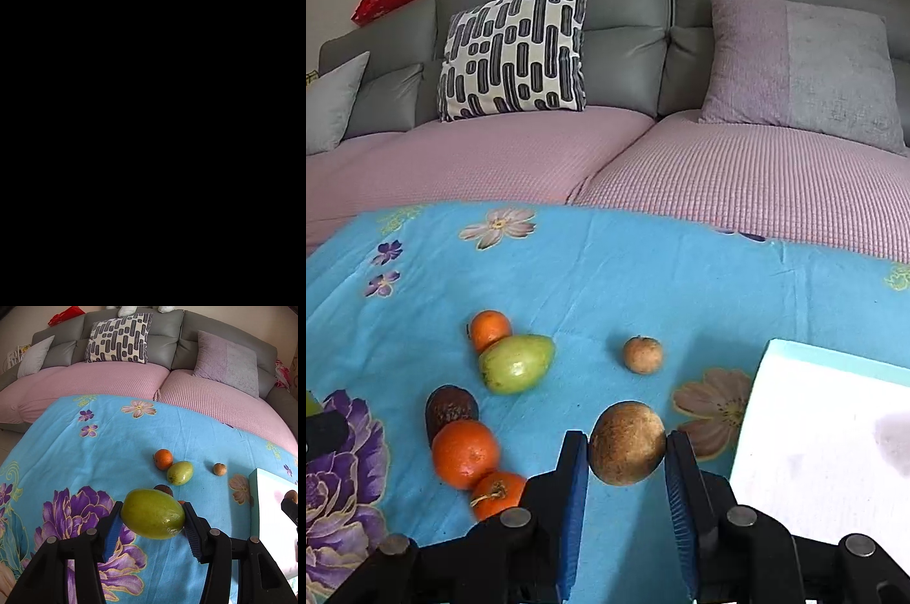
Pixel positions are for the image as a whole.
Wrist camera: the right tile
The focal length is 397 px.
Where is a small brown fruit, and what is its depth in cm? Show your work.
Location: (641, 354)
Opposite edges: (621, 356), (664, 356)
Size in the image = 664 - 621 = 43 px
Physical size ≈ 2.7 cm
Depth = focal length × physical size / size in the image = 397 × 2.7 / 43 = 24.9 cm
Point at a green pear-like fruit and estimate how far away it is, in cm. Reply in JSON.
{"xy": [516, 364], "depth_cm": 23.9}
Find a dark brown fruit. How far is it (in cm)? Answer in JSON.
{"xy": [449, 405], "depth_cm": 21.6}
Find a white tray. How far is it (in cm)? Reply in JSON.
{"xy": [902, 479], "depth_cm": 18.0}
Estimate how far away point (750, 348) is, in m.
0.27
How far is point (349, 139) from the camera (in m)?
1.00
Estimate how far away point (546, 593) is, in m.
0.06
